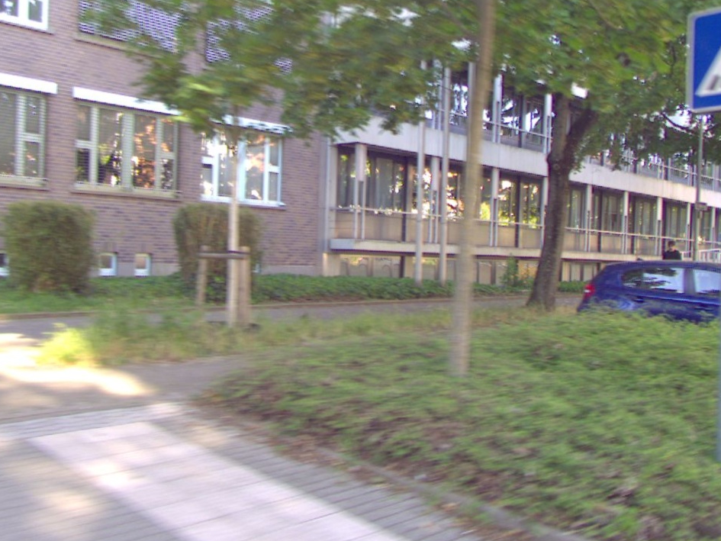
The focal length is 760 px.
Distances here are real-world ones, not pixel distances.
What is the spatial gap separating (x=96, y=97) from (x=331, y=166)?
8397mm

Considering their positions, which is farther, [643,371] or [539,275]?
[539,275]

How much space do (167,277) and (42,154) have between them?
13.3 ft

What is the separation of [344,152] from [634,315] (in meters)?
16.0

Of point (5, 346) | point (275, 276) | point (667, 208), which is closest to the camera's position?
point (5, 346)

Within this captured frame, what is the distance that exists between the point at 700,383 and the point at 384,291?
11.8 m

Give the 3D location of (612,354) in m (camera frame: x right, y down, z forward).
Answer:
(2.29, 0.74, 7.28)

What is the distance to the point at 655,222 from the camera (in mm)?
42502

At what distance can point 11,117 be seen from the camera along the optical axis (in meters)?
16.6

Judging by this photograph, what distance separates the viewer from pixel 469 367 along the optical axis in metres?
6.01

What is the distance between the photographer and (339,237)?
936 inches

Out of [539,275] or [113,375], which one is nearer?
[113,375]

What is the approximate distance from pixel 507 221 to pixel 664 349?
83.2 ft

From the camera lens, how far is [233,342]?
935 cm

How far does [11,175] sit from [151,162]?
17.3 feet

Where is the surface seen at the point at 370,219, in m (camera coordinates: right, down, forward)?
(0.28, -1.66, 25.81)

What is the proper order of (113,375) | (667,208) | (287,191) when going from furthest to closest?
(667,208) > (287,191) > (113,375)

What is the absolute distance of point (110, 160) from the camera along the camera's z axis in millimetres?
22978

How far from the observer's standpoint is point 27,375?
685 cm

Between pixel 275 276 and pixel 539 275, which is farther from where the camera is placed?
pixel 275 276

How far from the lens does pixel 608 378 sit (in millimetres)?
6357

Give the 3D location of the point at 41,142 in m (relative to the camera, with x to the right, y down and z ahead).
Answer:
(-7.46, -2.89, 17.02)

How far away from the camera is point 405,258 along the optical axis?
1064 inches
